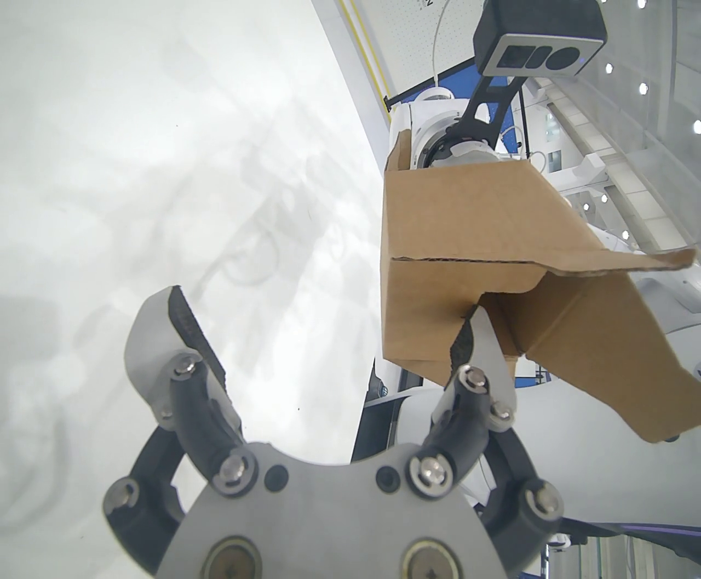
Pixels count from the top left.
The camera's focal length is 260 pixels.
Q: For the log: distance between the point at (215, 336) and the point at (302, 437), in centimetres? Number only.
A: 17.6
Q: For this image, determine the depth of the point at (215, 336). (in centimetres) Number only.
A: 24.1
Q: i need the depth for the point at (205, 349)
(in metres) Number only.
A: 0.094
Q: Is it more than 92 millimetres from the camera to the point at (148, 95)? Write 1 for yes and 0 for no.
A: 1
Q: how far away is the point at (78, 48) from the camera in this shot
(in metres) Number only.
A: 0.162
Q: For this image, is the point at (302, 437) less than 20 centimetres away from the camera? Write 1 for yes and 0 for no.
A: 0
